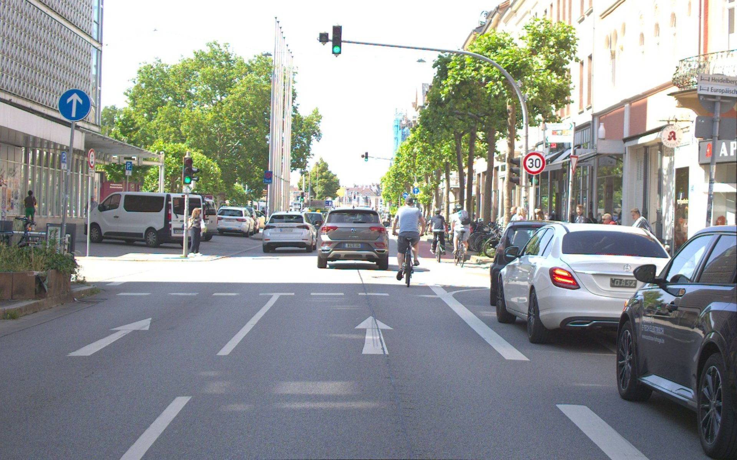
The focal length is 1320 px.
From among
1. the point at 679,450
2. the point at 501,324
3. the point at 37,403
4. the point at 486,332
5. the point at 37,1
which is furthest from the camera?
the point at 37,1

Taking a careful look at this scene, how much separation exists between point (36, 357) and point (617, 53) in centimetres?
4273

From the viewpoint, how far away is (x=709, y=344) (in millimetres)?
8051

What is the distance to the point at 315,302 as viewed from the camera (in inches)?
834

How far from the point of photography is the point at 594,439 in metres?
8.95

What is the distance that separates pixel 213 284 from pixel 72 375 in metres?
14.0

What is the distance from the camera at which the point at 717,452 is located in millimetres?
8221

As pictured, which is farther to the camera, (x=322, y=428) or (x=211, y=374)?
(x=211, y=374)

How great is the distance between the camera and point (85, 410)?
32.1 feet

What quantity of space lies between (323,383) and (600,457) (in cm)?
342

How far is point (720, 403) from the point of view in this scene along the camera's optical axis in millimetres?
8457

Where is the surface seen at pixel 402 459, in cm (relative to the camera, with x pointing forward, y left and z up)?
(791, -22, -140)

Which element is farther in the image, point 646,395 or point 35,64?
point 35,64

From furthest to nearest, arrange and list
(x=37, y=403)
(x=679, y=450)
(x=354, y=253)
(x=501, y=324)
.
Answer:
(x=354, y=253)
(x=501, y=324)
(x=37, y=403)
(x=679, y=450)

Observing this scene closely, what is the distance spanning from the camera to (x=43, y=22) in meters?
52.5

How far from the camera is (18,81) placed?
48841 millimetres

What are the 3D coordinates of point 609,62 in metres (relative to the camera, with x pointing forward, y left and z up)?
(53.56, -9.93, 6.61)

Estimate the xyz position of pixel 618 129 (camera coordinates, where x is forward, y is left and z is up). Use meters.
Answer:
(51.95, -9.98, 3.77)

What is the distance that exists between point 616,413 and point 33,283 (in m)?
11.5

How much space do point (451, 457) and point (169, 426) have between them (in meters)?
2.15

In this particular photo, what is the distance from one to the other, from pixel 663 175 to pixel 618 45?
957 cm

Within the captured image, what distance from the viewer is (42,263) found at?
20.6 m

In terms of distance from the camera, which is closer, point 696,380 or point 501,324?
point 696,380
